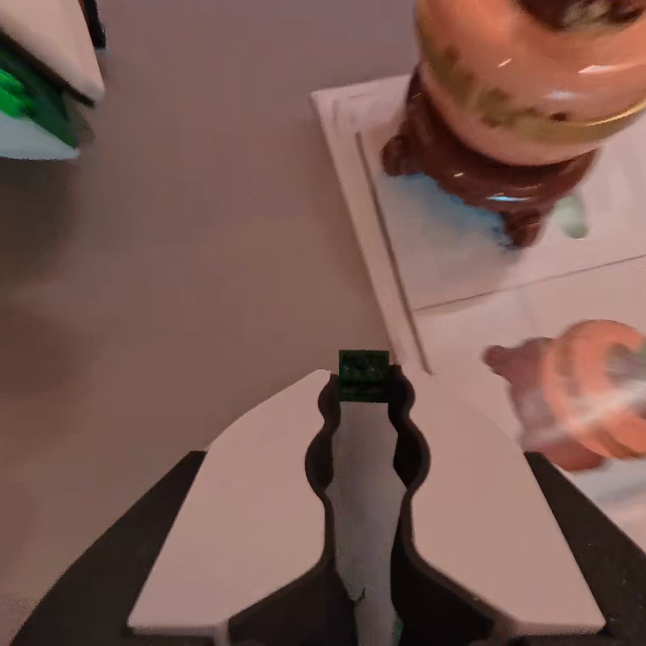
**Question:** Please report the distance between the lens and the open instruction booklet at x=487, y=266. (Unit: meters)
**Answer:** 0.190 m

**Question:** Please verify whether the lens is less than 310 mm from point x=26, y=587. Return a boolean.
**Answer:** true

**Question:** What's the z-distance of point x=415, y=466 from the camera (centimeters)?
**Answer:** 9.3 cm

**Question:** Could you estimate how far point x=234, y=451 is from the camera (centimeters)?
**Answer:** 9.2 cm

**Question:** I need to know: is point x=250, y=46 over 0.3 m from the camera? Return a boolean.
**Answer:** false

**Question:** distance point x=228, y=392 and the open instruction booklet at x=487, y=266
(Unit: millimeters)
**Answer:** 116 mm

